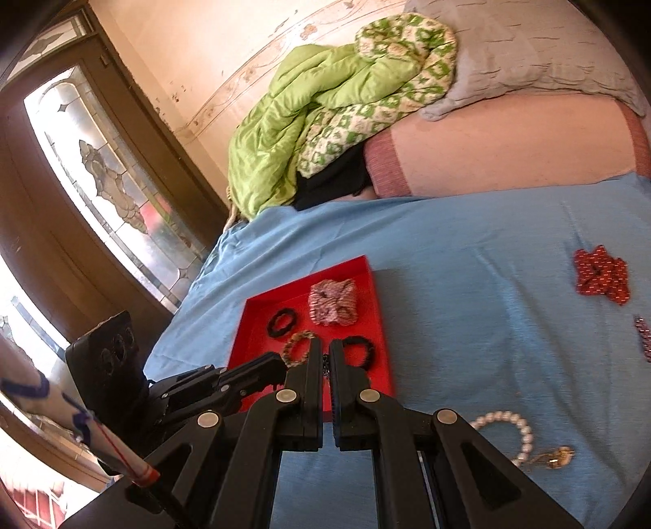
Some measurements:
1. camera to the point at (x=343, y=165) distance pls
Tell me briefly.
59.9 centimetres.
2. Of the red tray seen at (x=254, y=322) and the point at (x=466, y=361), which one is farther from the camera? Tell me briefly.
The red tray seen at (x=254, y=322), I'd say.
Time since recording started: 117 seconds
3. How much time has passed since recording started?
117 seconds
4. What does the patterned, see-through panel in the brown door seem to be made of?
Leaded or stained glass
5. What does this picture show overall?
A black robotic gripper reaches over a bed with a blue sheet, where hair ties and other accessories lie in and around a red tray, with pillows and a green blanket behind.
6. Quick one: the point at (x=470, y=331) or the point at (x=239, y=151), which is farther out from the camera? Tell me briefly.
The point at (x=239, y=151) is deeper.
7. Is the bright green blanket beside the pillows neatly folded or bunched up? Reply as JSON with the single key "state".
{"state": "bunched up"}
